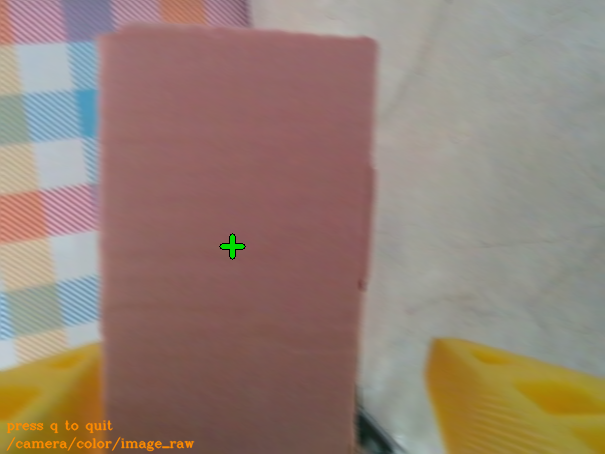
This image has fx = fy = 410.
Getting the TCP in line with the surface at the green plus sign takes 1 centimeter left and 4 centimeters up.
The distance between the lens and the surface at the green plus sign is 7 centimeters.
